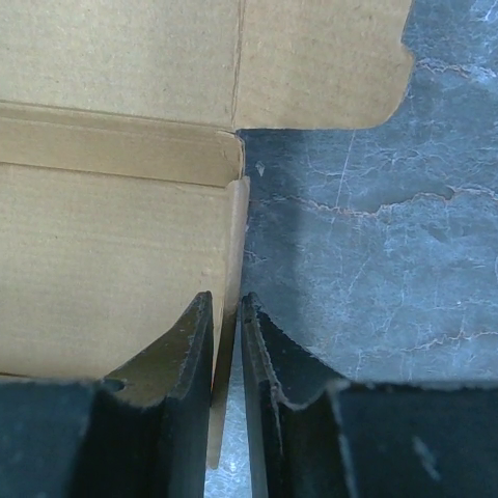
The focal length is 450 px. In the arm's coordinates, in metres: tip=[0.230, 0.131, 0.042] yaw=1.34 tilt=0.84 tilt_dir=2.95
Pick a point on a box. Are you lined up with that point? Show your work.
Box: pixel (18, 161)
Spot straight below the gripper: (230, 287)
Error right in the image ≈ -0.085 m
Error up in the image ≈ 0.050 m
Image right, in the arm's axes = (cos(yaw), sin(yaw)) = (cos(1.34), sin(1.34)) = (0.229, 0.973)
Image up, in the arm's axes = (-sin(yaw), cos(yaw)) = (-0.973, 0.229)
Move = error right × image right + error up × image up = -0.085 × (0.229, 0.973) + 0.050 × (-0.973, 0.229) = (-0.068, -0.071) m
New position = tip + move = (0.230, 0.131) + (-0.068, -0.071) = (0.162, 0.060) m
Length of the move = √((-0.068)² + (-0.071)²) = 0.098 m
Lined up (within 0.02 m)? 0.098 ≥ 0.02, so no
